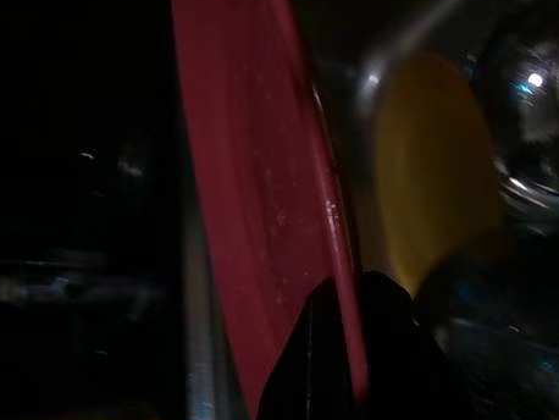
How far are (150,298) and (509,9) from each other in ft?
1.19

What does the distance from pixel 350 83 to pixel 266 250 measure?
319mm

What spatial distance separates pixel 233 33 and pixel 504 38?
251 millimetres

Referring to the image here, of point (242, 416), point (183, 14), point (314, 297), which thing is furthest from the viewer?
point (242, 416)

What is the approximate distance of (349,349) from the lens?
0.07 metres

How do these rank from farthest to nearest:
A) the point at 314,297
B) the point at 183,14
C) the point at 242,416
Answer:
the point at 242,416 > the point at 183,14 > the point at 314,297

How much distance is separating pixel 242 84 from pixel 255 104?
1.5 centimetres

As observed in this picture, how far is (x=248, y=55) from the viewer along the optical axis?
18.4 cm

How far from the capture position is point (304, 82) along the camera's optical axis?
0.253ft

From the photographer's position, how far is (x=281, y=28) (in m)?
0.08

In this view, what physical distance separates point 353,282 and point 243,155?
14.5 cm

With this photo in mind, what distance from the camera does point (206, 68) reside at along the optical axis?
8.51 inches

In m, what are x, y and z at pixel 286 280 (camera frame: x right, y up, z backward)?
(0.003, -0.026, -0.186)

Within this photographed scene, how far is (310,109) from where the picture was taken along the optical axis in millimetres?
77

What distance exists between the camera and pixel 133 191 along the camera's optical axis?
0.47m

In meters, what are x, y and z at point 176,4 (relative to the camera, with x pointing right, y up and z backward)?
(-0.042, 0.084, -0.210)

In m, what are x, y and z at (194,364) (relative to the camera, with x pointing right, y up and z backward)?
(-0.063, -0.115, -0.369)

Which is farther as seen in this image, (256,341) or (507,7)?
(507,7)

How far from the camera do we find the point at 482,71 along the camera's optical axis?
0.36m

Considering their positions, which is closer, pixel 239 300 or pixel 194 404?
pixel 239 300

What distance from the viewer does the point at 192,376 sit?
1.209 ft

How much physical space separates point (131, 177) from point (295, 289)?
1.093ft

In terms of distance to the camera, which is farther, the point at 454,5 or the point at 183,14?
the point at 454,5
